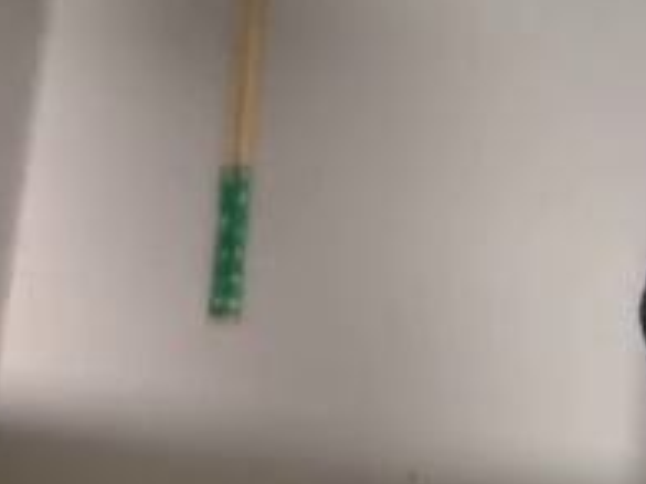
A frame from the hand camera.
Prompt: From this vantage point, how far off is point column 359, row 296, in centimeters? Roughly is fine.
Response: Somewhere near 52 centimeters.

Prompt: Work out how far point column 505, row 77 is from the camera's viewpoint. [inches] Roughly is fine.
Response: Somewhere near 21 inches.

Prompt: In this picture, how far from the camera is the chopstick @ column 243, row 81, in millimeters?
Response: Depth: 526 millimeters.

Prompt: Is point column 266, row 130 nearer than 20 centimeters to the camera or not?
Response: no

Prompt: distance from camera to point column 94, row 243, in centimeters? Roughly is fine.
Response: About 52 centimeters.

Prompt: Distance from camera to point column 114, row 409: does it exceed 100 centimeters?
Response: no

